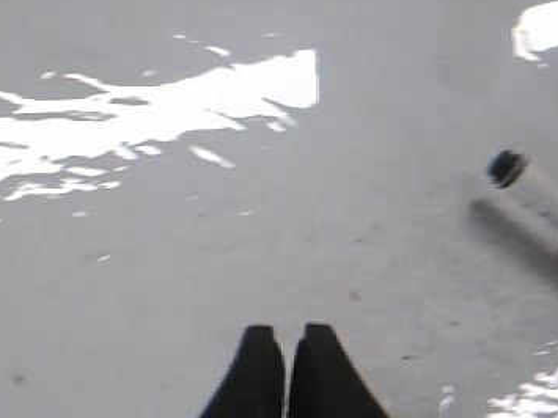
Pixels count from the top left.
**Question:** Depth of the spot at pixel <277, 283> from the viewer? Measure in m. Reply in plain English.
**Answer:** The spot at pixel <277, 283> is at a depth of 0.265 metres.

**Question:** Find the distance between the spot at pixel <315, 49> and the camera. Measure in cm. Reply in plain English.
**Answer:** The distance from the camera to the spot at pixel <315, 49> is 31.4 centimetres.

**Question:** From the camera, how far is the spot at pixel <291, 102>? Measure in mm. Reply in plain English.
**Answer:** The depth of the spot at pixel <291, 102> is 299 millimetres.

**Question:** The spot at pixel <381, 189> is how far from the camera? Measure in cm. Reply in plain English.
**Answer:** The camera is separated from the spot at pixel <381, 189> by 29.6 centimetres.

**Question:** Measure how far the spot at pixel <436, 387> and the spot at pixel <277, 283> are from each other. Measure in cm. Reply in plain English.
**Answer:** Between the spot at pixel <436, 387> and the spot at pixel <277, 283>, the distance is 6.5 centimetres.

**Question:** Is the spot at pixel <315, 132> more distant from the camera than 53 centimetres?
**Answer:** no

